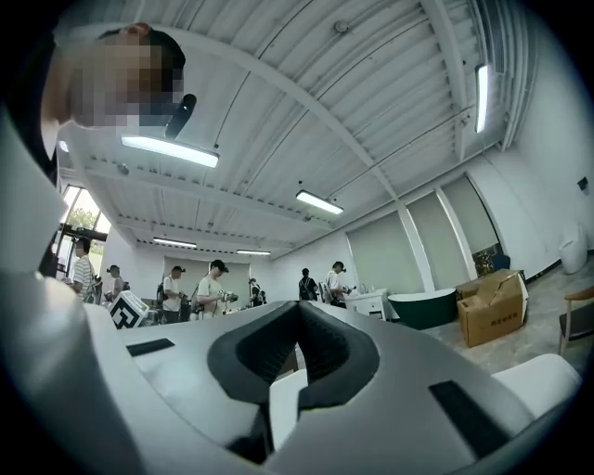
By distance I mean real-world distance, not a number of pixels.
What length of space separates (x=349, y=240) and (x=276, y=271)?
358.0 centimetres

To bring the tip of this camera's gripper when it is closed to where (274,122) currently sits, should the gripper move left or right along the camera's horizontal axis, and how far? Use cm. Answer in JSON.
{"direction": "left", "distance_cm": 28.0}

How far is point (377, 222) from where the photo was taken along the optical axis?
138.26 inches

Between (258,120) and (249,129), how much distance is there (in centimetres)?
17.0

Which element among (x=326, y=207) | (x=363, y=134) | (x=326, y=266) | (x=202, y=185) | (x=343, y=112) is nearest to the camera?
(x=343, y=112)

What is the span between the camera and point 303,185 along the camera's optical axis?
8.400 feet

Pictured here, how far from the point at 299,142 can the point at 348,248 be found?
3.200m

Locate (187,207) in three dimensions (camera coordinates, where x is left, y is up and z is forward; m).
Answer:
(2.374, 0.524, 2.550)

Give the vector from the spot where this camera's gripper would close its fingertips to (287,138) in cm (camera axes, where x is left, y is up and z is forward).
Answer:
(13.6, 128.5, 155.1)

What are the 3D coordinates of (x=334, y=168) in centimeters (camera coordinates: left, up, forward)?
(-62.7, 108.9, 225.2)

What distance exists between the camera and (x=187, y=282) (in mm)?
4319

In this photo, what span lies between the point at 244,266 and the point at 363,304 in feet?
15.947

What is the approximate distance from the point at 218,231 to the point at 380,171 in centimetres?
433.0

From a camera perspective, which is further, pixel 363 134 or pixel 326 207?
pixel 326 207

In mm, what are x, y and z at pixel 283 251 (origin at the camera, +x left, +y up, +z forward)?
(630, -879, 6010)

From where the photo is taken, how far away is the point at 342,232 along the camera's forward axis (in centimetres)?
427.3

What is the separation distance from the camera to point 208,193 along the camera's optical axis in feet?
6.940

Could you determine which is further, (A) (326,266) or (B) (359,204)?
(A) (326,266)

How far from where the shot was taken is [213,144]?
1.505 metres

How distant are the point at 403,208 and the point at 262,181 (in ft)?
10.832

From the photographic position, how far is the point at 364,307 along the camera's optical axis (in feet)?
9.013

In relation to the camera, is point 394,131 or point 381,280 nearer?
point 394,131

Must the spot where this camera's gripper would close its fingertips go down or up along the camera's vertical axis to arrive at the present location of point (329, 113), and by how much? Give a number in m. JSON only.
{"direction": "up", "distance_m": 1.325}

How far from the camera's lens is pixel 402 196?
3005mm

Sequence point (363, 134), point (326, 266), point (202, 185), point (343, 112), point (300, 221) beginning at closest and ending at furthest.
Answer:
1. point (343, 112)
2. point (363, 134)
3. point (202, 185)
4. point (300, 221)
5. point (326, 266)

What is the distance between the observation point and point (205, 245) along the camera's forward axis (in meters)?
4.546

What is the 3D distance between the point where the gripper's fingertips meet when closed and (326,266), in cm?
461.0
